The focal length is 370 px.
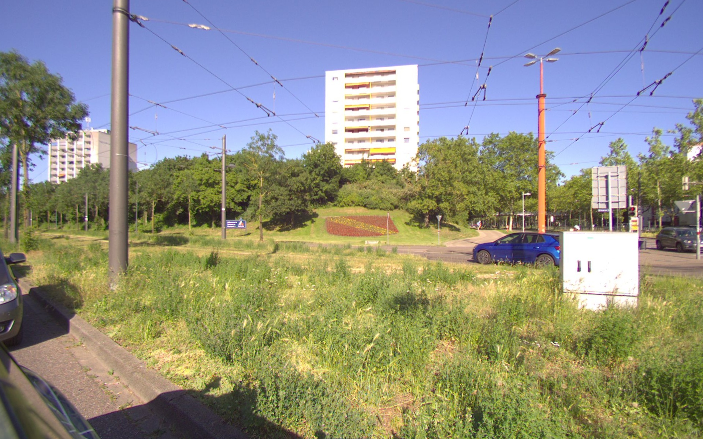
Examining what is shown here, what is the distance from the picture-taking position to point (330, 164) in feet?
169

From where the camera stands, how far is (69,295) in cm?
647

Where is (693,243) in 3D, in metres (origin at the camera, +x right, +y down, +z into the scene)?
(22.71, 1.63, 23.90)

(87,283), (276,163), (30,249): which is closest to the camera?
(87,283)

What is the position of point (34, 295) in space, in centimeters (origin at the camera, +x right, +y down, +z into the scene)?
(-629, 151, 738)

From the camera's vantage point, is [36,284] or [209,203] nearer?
[36,284]

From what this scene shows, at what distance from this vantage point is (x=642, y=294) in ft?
20.5

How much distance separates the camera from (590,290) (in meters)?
6.45

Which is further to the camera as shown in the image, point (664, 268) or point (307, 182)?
point (307, 182)

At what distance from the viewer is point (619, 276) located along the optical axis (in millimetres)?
6341

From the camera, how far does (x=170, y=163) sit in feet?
204

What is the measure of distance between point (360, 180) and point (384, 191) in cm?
501

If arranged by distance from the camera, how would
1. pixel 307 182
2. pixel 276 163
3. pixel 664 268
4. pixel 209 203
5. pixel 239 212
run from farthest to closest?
1. pixel 239 212
2. pixel 209 203
3. pixel 307 182
4. pixel 276 163
5. pixel 664 268

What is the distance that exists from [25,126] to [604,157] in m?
64.4

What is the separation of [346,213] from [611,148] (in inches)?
1599

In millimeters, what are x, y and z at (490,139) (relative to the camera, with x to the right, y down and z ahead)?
(28880, -15239, 72985)

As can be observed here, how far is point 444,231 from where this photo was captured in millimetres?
49058

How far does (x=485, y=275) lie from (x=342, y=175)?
47077 mm

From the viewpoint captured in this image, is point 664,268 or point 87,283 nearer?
point 87,283

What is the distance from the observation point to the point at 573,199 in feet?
246

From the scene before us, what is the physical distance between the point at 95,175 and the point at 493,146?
231ft

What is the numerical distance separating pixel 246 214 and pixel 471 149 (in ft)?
155

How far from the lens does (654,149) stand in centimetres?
4385
